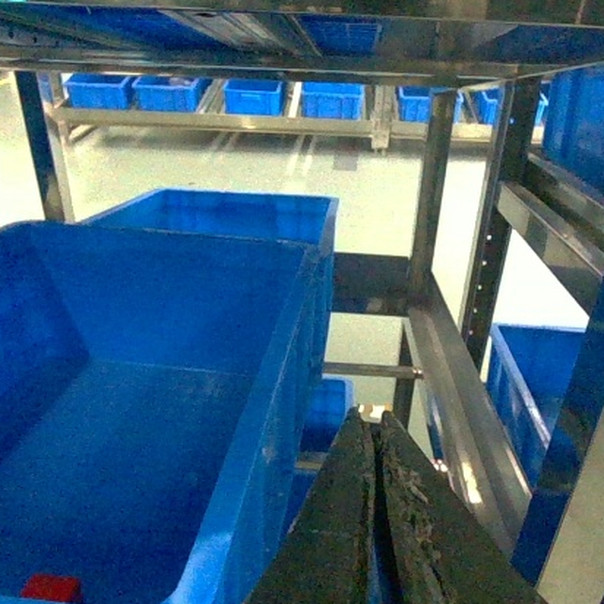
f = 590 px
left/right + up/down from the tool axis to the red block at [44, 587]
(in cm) Left: 18 cm, then down: 26 cm.
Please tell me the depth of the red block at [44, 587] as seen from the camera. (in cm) 36 cm.
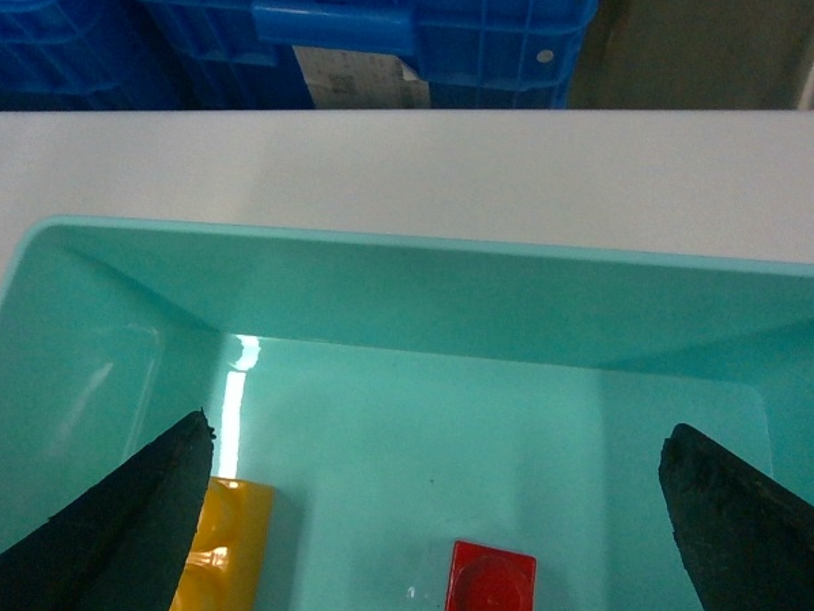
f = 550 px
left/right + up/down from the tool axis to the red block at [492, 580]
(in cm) Right: 3 cm, then down: 9 cm.
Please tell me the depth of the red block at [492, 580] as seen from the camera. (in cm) 18 cm.
